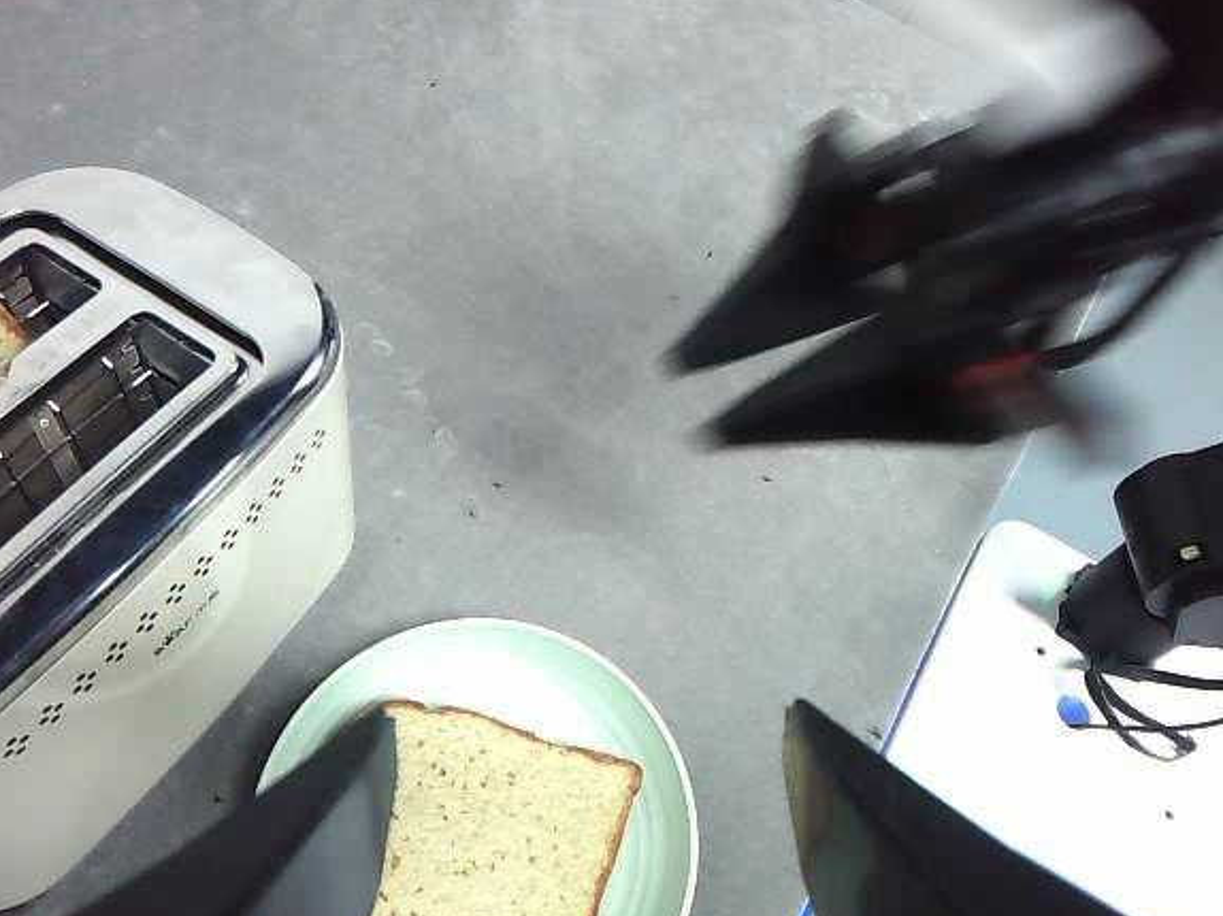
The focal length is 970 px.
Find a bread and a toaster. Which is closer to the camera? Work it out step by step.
Bread: at (508, 819), depth ≈ 42.2 cm
Toaster: at (131, 529), depth ≈ 31.3 cm
Compare the depths: 31.3 < 42.2
Closer: toaster
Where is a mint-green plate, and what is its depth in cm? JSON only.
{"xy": [523, 674], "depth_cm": 48.0}
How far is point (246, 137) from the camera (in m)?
0.672
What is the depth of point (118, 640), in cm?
32.4
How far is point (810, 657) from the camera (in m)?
0.542
